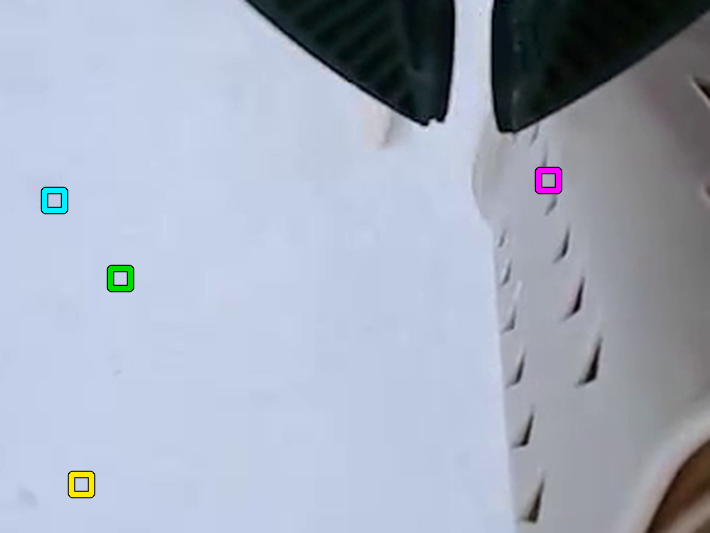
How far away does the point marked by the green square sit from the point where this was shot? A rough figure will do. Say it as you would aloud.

Eleven inches.

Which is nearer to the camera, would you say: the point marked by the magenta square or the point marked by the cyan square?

The point marked by the magenta square.

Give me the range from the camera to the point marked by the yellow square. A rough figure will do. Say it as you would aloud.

Thirteen inches.

